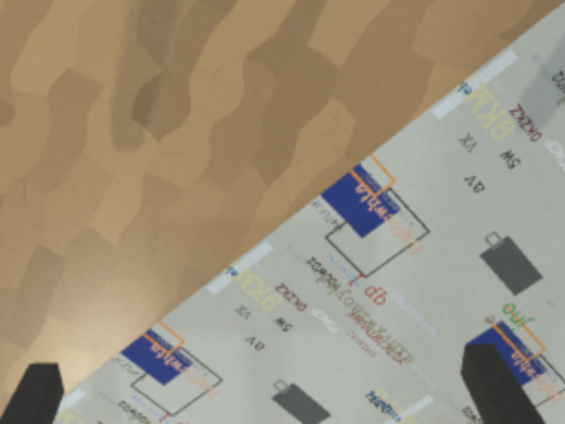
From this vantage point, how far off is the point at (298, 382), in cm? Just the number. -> 22
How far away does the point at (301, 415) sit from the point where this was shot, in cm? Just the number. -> 22
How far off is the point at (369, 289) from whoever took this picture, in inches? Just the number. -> 8
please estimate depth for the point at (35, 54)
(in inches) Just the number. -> 6
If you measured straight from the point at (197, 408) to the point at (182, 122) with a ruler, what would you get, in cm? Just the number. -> 11
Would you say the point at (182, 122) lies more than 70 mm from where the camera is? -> Yes.
